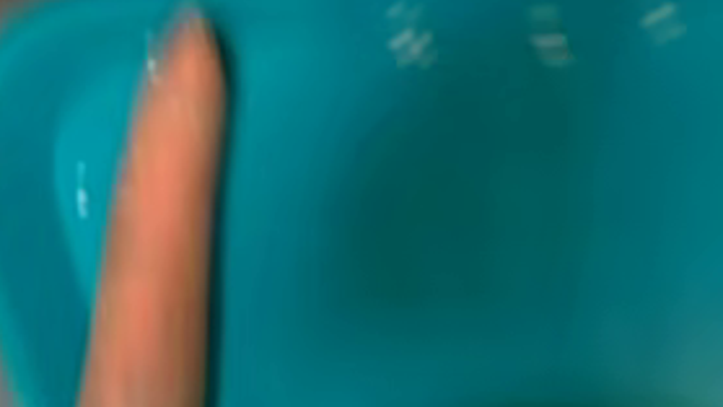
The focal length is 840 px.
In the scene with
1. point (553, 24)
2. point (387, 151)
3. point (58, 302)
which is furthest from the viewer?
point (58, 302)

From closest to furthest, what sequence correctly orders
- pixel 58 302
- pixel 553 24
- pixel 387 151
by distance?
pixel 553 24
pixel 387 151
pixel 58 302

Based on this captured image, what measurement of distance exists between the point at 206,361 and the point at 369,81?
3.26 inches

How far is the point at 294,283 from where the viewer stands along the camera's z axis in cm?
19.7

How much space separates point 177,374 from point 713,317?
0.377 ft

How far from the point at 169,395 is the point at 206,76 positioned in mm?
70

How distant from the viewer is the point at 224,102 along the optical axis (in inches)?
6.98

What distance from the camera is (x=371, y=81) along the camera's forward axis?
0.174 metres

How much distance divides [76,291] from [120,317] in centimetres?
3.3

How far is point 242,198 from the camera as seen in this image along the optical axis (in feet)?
0.638

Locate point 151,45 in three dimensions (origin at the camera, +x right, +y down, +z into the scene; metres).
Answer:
(-0.042, -0.033, 0.184)

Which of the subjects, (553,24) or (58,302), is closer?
(553,24)

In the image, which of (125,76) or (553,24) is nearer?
(553,24)

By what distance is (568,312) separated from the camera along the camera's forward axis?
17.6 centimetres

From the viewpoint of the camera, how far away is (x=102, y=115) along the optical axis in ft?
0.648

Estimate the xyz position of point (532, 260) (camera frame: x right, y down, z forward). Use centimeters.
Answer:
(3.6, 1.2, 17.5)

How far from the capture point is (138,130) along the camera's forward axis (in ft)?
0.576

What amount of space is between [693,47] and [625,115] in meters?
0.018

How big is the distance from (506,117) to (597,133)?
0.018 m

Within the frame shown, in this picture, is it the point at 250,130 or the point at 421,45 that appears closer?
the point at 421,45

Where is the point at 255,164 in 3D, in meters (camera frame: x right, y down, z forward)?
(-0.022, -0.008, 0.190)

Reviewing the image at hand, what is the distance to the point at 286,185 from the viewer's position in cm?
19.0

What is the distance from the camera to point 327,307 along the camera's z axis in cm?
19.6
